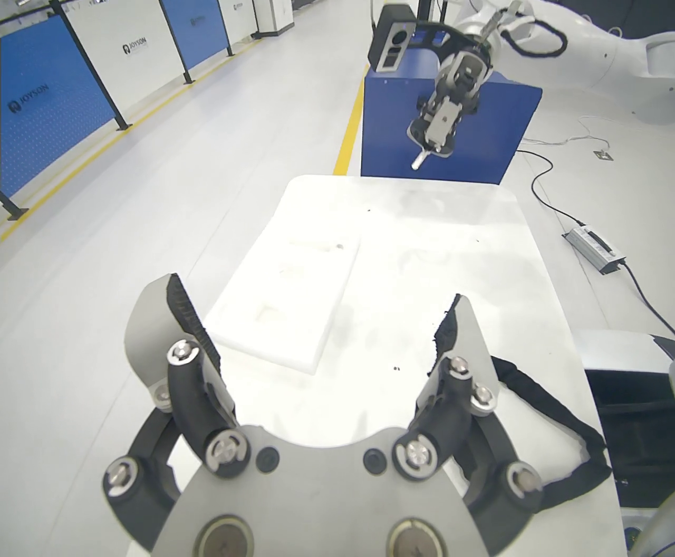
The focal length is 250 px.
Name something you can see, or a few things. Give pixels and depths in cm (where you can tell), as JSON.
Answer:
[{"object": "chain", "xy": [556, 411]}, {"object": "blue cabinet", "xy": [485, 144], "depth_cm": 63.4}, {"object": "white foam block", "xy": [294, 301], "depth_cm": 43.9}]

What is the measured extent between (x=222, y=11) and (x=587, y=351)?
609.9 cm

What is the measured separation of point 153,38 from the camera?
2.75 meters

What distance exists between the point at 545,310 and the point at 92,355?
1.61 meters

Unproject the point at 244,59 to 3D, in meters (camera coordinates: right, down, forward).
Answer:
(-1.312, -3.734, 4.012)

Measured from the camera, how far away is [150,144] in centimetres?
236.5

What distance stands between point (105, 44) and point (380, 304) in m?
3.80

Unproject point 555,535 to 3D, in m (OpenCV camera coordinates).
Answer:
(0.274, 0.295, 0.253)

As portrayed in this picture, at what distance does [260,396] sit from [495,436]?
1.177 ft

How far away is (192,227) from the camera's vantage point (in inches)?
61.35

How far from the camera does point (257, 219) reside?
5.120ft

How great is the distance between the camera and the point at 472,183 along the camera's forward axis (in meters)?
0.66

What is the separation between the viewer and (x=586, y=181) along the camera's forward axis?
5.270ft

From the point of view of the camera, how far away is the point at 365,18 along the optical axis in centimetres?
451.1

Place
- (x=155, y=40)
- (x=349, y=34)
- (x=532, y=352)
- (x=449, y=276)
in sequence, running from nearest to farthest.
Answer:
(x=532, y=352)
(x=449, y=276)
(x=155, y=40)
(x=349, y=34)

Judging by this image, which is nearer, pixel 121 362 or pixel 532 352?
pixel 532 352

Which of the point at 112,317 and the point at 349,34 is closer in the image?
the point at 112,317

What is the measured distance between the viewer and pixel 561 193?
5.078 ft
